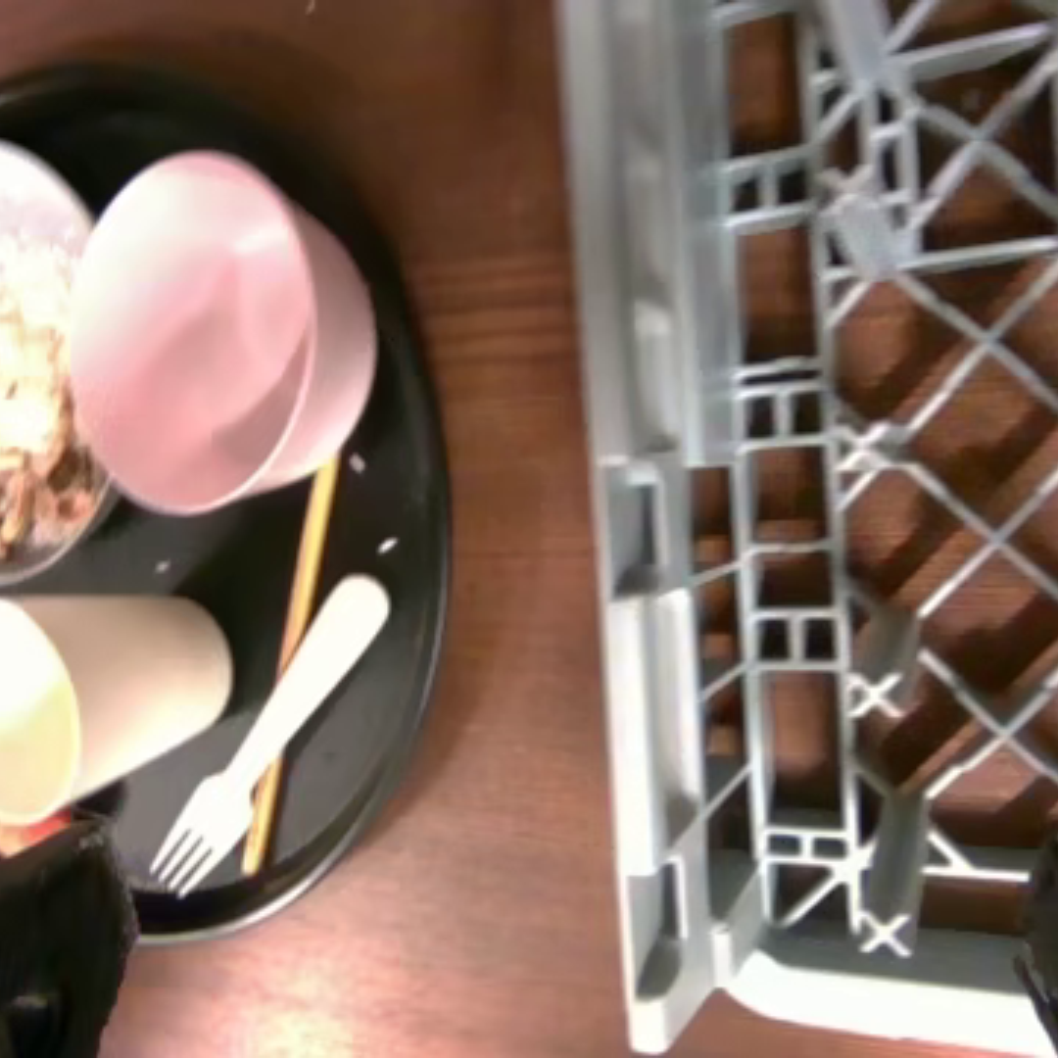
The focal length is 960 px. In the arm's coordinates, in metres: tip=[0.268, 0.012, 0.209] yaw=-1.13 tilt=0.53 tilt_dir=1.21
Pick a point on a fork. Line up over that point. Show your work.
Fork: at (218, 812)
Where the gripper would land: (837, 611)
Gap right in the picture ~ -0.243 m
Gap up in the picture ~ -0.100 m
Picture right, in the arm's axes = (cos(yaw), sin(yaw)) = (cos(-1.13), sin(-1.13)) = (0.427, -0.904)
Picture up, in the arm's axes = (-sin(yaw), cos(yaw)) = (0.904, 0.427)
Move = gap right * picture right + gap up * picture up = -0.243 * (0.427, -0.904) + (-0.100) * (0.904, 0.427) = (-0.194, 0.177) m
Target = tip + move = (0.268, 0.012) + (-0.194, 0.177) = (0.074, 0.189) m
Length of the move = sqrt((-0.194)**2 + 0.177**2) = 0.263 m
Lined up before moving (within 0.02 m)? 0.263 >= 0.02, so no
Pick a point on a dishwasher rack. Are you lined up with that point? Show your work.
Dishwasher rack: at (994, 157)
Where the gripper would land: (837, 611)
Gap right in the picture ~ 0.040 m
Gap up in the picture ~ 0.126 m
Picture right, in the arm's axes = (cos(yaw), sin(yaw)) = (cos(-1.13), sin(-1.13)) = (0.427, -0.904)
Picture up, in the arm's axes = (-sin(yaw), cos(yaw)) = (0.904, 0.427)
Move = gap right * picture right + gap up * picture up = 0.040 * (0.427, -0.904) + 0.126 * (0.904, 0.427) = (0.131, 0.018) m
Target = tip + move = (0.268, 0.012) + (0.131, 0.018) = (0.399, 0.030) m
Length of the move = sqrt(0.131**2 + 0.018**2) = 0.132 m
Lined up (within 0.02 m)? 0.132 >= 0.02, so no
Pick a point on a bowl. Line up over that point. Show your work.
Bowl: at (224, 342)
Where the gripper would land: (837, 611)
Gap right in the picture ~ -0.236 m
Gap up in the picture ~ 0.089 m
Picture right, in the arm's axes = (cos(yaw), sin(yaw)) = (cos(-1.13), sin(-1.13)) = (0.427, -0.904)
Picture up, in the arm's axes = (-sin(yaw), cos(yaw)) = (0.904, 0.427)
Move = gap right * picture right + gap up * picture up = -0.236 * (0.427, -0.904) + 0.089 * (0.904, 0.427) = (-0.020, 0.251) m
Target = tip + move = (0.268, 0.012) + (-0.020, 0.251) = (0.248, 0.263) m
Length of the move = sqrt((-0.020)**2 + 0.251**2) = 0.252 m
Lined up before moving (within 0.02 m)? 0.252 >= 0.02, so no
